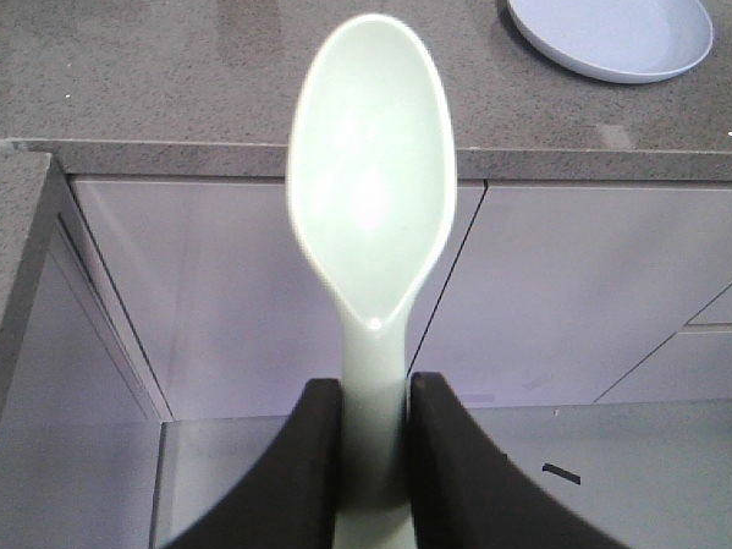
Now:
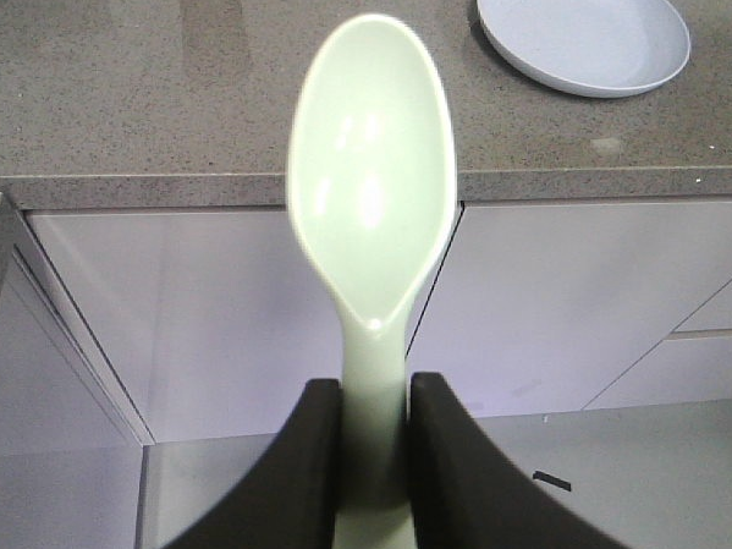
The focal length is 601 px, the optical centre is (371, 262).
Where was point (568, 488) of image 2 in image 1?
[578, 481]
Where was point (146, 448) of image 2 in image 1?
[164, 425]
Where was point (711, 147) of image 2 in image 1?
[731, 134]
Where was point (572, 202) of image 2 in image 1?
[593, 184]
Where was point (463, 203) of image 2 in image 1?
[486, 182]
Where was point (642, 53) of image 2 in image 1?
[664, 43]
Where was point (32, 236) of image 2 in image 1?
[74, 203]
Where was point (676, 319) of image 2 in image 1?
[690, 311]
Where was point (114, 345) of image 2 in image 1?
[142, 316]
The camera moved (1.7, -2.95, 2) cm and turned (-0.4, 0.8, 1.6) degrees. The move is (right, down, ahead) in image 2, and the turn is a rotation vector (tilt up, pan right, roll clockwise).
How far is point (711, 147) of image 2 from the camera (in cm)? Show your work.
Same point in image 1: (731, 134)
Lens distortion: small
With the camera's turn undone = (731, 134) rotated by (0.4, -0.8, -1.6) degrees = (717, 121)
Shift in y = 121 - 147 = -26 px
Pixels from centre = 121 - 262 = -141 px
Depth = (focal length · move down - pixels from centre · move ahead) / shift = (601 · (-2.95) - (-141) · 2) / (-26) = (-1772.95 - (-282)) / (-26) = -1490.95 / (-26) = 57.3 cm
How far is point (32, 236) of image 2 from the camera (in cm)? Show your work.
Same point in image 1: (74, 203)
Lens distortion: small
With the camera's turn undone = (74, 203) rotated by (0.4, -0.8, -1.6) degrees = (62, 207)
Shift in x = 62 - 32 = 30 px
Pixels from centre = 62 - 371 = -309 px
Depth = (focal length · move right - pixels from centre · move ahead) / shift = (601 · 1.7 - (-309) · 2) / 30 = (1021.7 - (-618)) / 30 = 1639.7 / 30 = 54.7 cm
